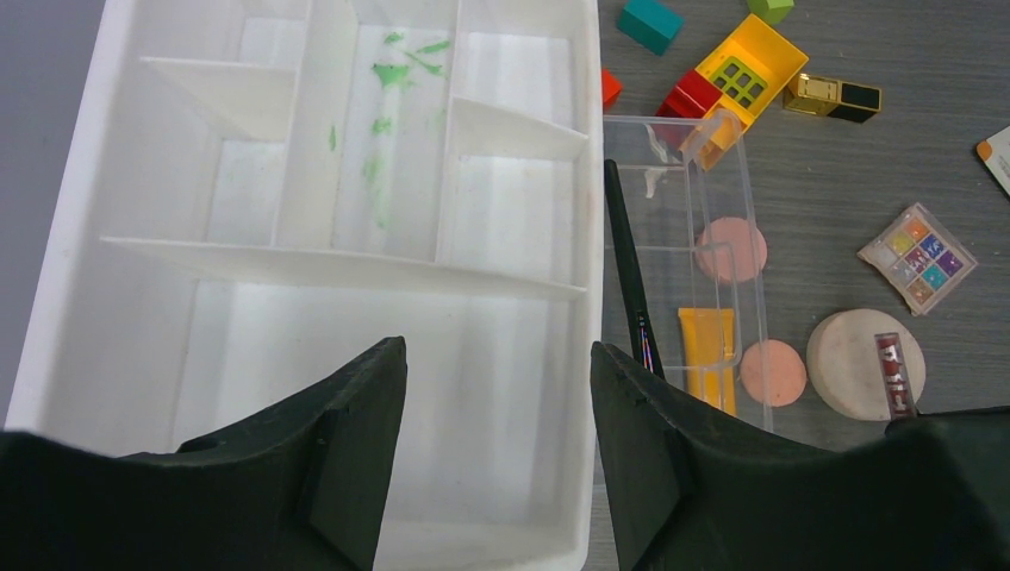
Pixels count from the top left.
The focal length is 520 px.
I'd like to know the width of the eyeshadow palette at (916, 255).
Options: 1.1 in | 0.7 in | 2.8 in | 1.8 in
2.8 in

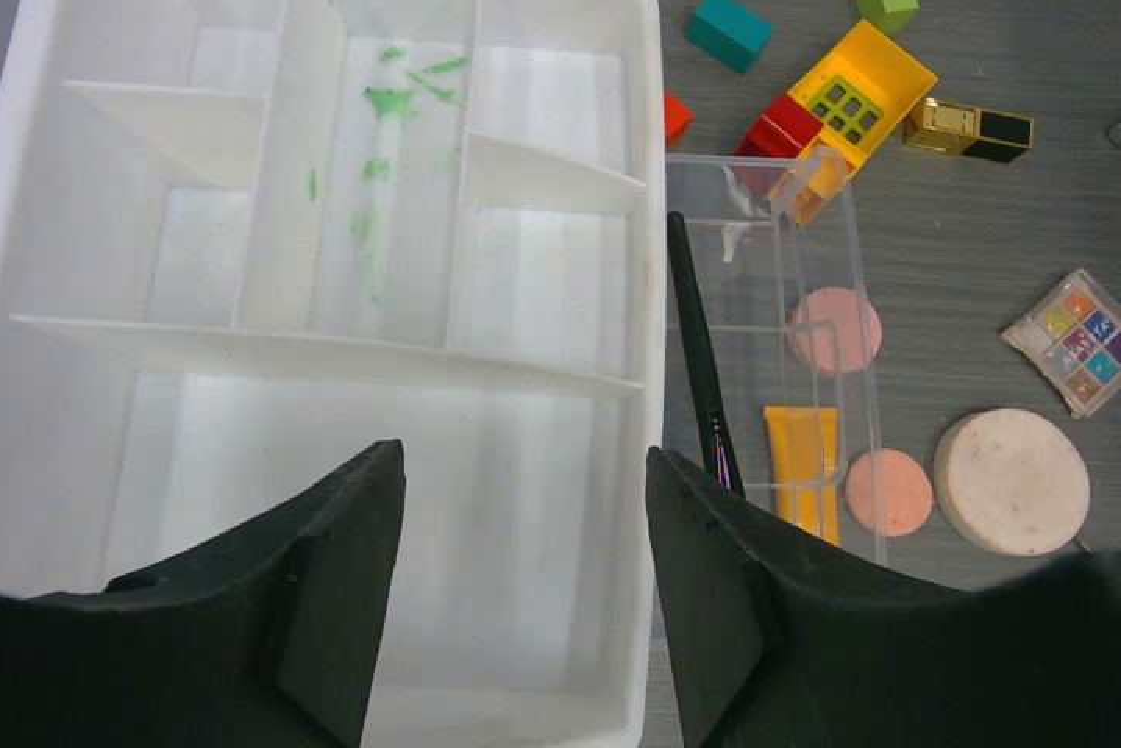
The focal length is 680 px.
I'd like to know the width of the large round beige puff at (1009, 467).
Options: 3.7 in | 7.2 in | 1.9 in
3.7 in

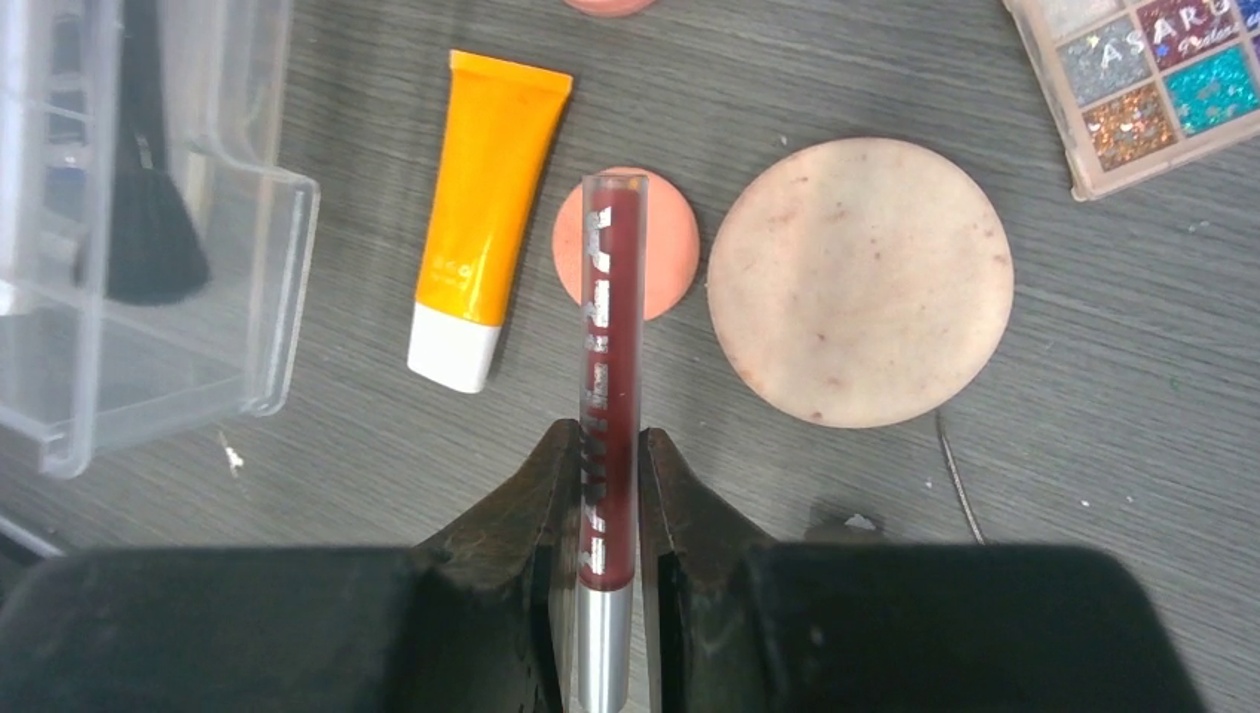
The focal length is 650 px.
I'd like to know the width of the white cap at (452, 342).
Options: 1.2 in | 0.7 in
1.2 in

